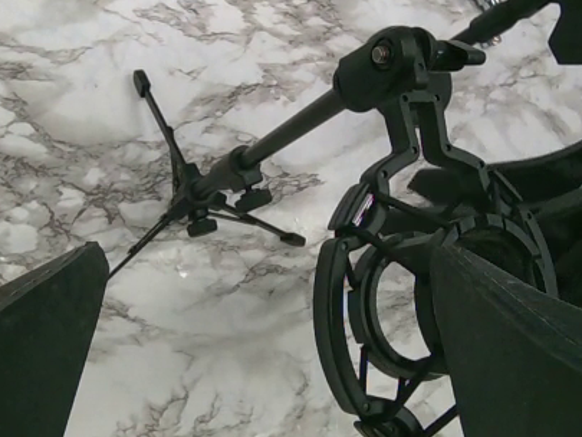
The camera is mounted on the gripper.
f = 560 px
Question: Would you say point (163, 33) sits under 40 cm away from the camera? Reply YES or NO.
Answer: NO

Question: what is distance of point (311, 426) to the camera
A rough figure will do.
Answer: about 48 cm

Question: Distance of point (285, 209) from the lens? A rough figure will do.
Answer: about 50 cm

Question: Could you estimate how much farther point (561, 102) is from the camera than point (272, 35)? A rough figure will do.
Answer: about 17 cm

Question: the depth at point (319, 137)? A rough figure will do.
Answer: about 53 cm

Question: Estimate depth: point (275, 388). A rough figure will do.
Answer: about 47 cm

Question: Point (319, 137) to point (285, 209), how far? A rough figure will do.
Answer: about 8 cm

